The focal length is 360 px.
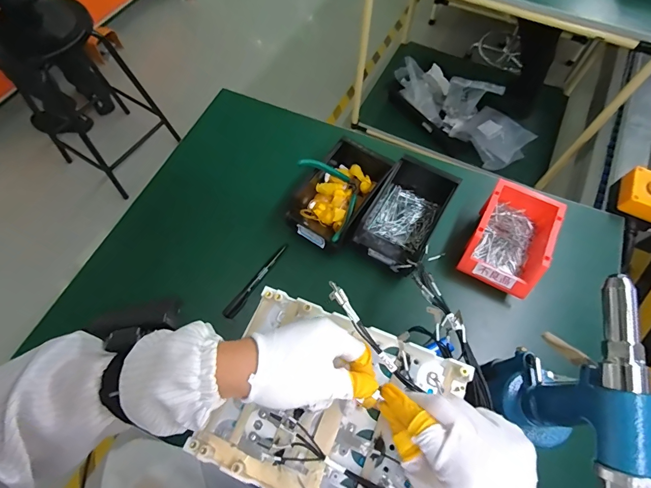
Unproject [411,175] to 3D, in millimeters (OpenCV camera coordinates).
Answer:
(157, -126, 661)

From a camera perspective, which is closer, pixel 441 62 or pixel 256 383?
pixel 256 383

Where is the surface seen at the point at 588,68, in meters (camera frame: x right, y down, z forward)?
(1.230, -0.821, 1.692)

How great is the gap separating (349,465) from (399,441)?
6.3 centimetres

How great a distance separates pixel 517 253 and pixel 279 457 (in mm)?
462

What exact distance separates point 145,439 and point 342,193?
18.45 inches

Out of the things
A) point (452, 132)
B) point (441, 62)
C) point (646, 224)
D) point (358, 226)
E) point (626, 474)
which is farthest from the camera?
point (441, 62)

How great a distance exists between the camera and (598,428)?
28.3cm

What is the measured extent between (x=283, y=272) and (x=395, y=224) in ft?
0.691

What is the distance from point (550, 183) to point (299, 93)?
1.376 metres

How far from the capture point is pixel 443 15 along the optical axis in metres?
2.240

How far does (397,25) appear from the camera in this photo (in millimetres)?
2201

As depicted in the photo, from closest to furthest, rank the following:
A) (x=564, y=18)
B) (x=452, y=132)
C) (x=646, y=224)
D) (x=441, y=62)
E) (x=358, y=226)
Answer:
(x=358, y=226), (x=646, y=224), (x=564, y=18), (x=452, y=132), (x=441, y=62)

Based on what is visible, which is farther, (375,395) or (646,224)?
(646,224)

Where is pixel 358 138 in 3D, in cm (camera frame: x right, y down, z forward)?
(6.8, -22.1, 75.5)

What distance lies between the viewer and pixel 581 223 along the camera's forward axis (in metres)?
0.686

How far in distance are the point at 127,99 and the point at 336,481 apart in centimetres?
204.8

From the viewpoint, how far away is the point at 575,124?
5.460 feet

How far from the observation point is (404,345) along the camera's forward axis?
384 mm

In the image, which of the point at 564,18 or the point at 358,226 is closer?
the point at 358,226

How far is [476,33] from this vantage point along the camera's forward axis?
80.98 inches

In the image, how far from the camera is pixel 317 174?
62.6 centimetres

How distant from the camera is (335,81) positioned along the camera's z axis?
2.077 m
